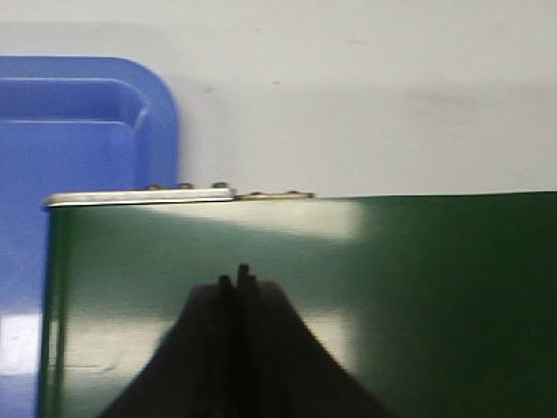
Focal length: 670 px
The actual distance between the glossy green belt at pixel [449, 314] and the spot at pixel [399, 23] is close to 0.164m.
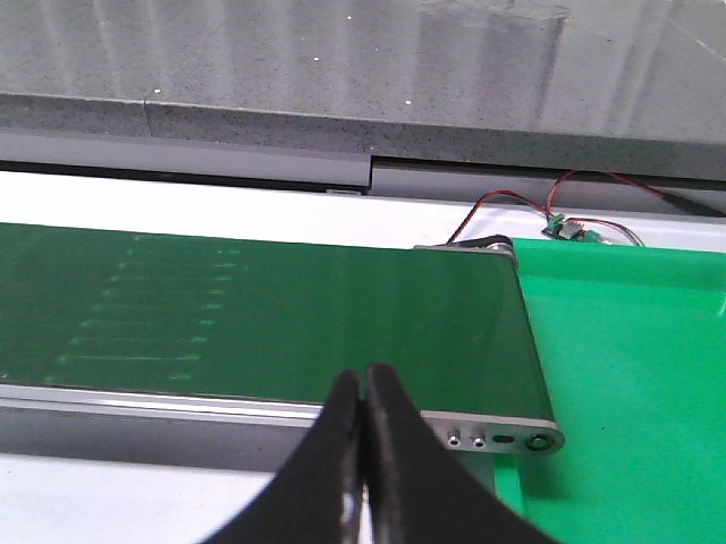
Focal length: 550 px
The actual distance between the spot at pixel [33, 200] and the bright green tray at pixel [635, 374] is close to 0.561m.
